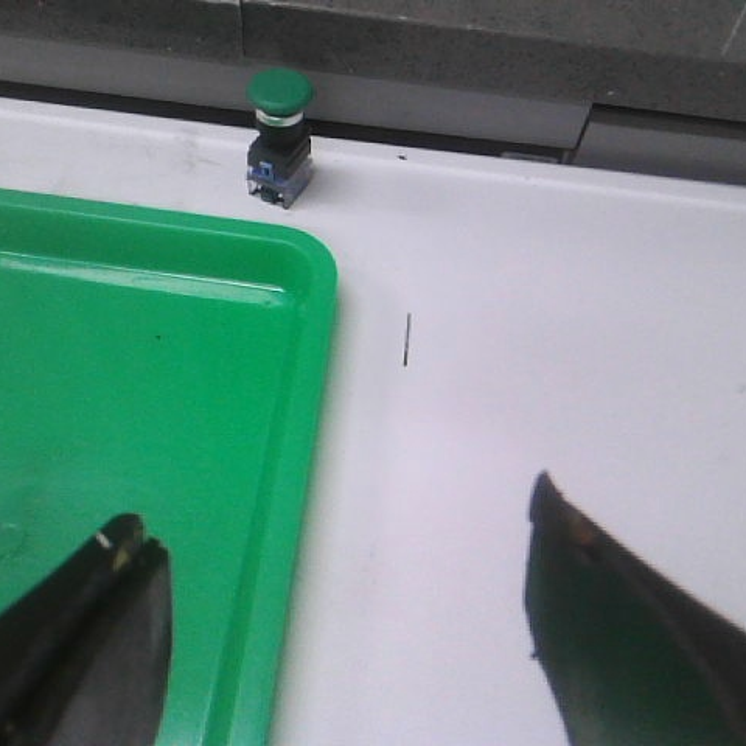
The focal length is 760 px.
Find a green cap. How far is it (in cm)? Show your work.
Location: (278, 92)
Edges: (247, 92), (313, 92)
Span in the image = 313 − 247 = 66 px
Real span ≈ 3.7 cm
Distance = focal length × real span / span in the image = 760 × 3.7 / 66 = 42.6 cm
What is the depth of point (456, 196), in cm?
50.8
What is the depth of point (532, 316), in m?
0.449
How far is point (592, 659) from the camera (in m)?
0.090
